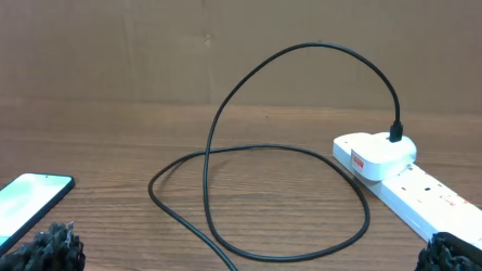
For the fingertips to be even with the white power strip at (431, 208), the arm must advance 20 cm.
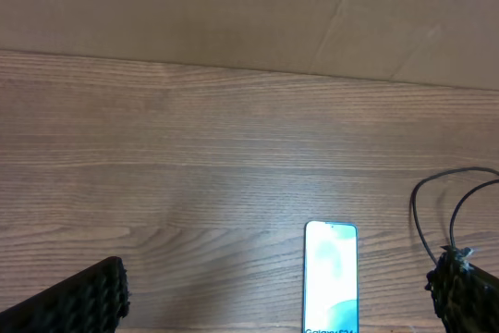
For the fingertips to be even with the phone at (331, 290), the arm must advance 22 cm.
